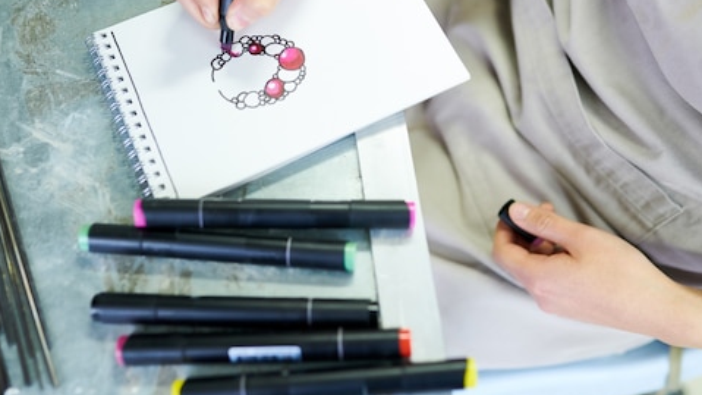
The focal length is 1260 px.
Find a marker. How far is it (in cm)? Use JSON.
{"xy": [263, 345], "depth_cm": 65.3}
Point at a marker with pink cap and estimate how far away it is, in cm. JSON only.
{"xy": [273, 213], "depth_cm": 68.3}
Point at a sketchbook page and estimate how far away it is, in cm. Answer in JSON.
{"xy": [274, 72], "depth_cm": 73.9}
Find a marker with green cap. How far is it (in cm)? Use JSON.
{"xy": [219, 247], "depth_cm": 67.8}
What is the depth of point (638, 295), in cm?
75.7
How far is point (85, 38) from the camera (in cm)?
76.2
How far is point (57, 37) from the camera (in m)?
0.763
